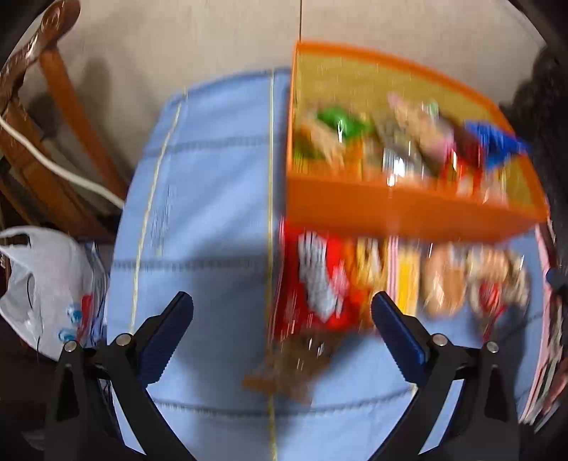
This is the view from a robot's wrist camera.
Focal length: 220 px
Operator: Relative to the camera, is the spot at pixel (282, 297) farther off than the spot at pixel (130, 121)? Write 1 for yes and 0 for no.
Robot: 0
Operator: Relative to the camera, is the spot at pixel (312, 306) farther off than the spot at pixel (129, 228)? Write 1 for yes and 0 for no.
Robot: 0
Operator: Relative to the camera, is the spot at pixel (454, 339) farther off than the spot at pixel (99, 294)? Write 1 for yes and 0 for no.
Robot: 0
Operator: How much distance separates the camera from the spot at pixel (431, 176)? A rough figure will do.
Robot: Around 167 mm.
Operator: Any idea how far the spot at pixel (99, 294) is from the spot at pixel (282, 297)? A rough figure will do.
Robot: Estimated: 489 mm.
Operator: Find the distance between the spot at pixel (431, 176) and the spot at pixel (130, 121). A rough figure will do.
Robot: It's about 529 mm.
